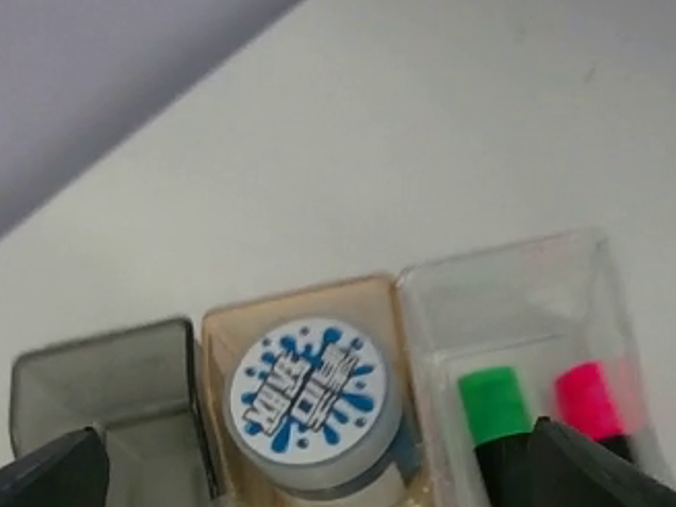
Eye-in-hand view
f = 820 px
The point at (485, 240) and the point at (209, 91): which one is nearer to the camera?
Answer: the point at (485, 240)
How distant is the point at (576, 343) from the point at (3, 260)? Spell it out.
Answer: thirty centimetres
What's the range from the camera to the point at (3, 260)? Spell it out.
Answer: forty-four centimetres
